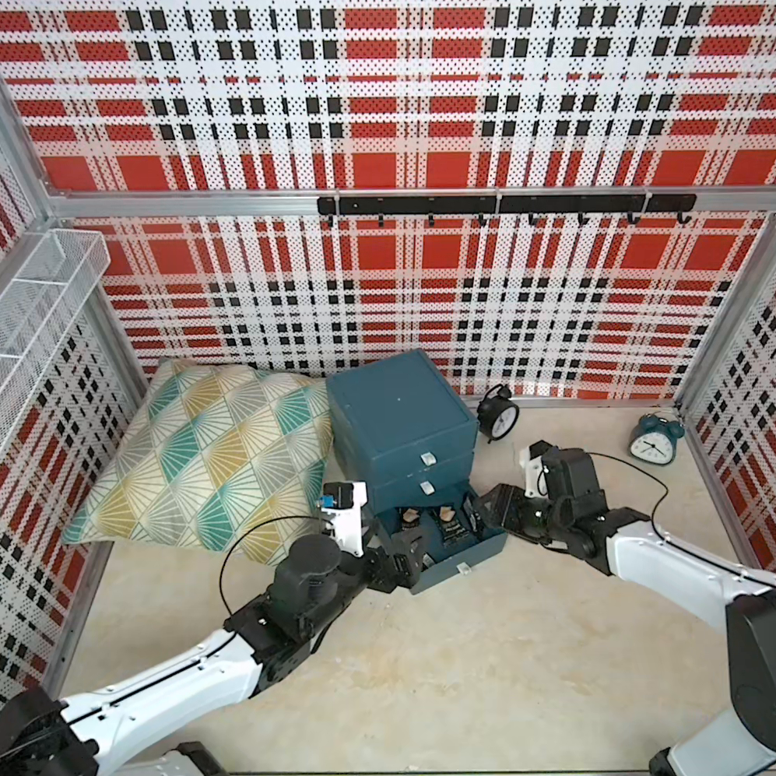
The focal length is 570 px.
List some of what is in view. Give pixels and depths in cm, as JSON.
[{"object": "black alarm clock", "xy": [497, 413], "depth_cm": 112.3}, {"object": "teal alarm clock", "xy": [654, 439], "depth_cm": 109.2}]
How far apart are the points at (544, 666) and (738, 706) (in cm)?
39.9
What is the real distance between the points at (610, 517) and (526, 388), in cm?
63.8
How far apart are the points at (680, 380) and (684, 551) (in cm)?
78.1
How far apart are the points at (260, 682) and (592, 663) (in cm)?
55.4
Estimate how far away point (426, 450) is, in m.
0.884
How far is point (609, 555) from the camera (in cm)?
65.2
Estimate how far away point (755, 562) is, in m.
1.048
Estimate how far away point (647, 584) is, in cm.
61.2
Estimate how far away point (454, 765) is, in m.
0.787
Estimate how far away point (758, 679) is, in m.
0.465
